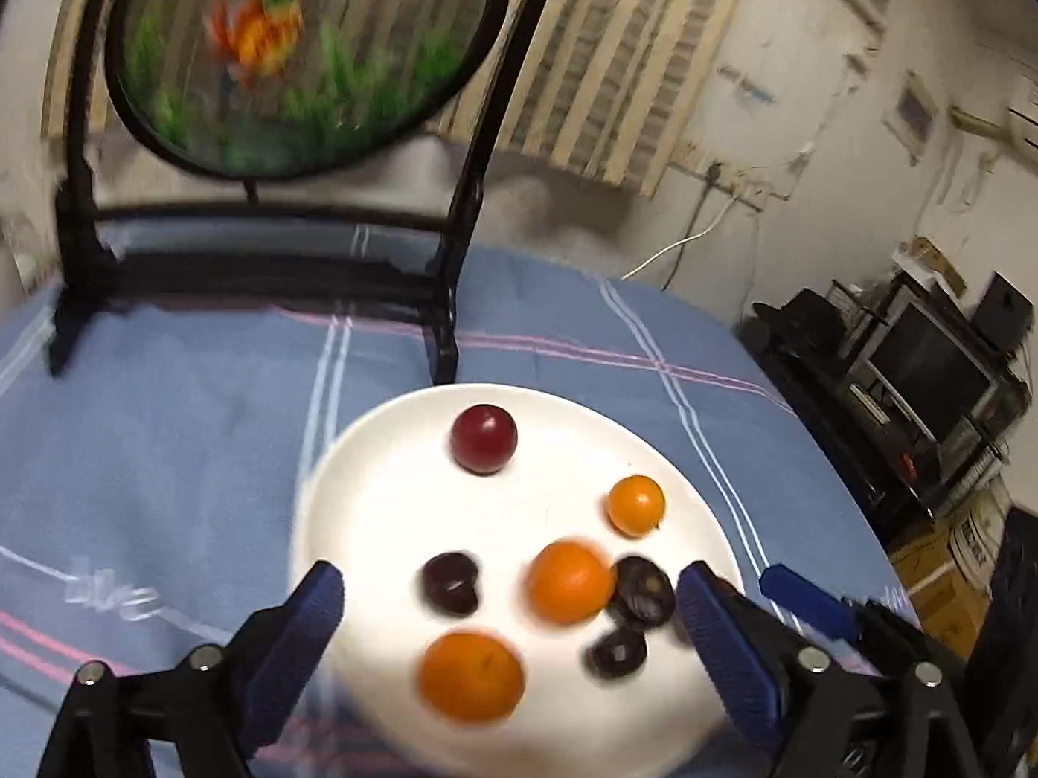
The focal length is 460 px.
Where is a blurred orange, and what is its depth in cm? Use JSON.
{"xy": [568, 580], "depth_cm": 21.1}
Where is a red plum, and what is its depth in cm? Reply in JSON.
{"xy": [483, 439], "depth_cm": 27.0}
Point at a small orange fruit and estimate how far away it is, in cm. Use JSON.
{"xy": [634, 504], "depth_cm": 27.3}
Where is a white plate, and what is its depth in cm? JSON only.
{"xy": [374, 502], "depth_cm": 24.3}
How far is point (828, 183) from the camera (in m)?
0.937
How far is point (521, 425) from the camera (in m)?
0.316
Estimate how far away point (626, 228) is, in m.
1.017
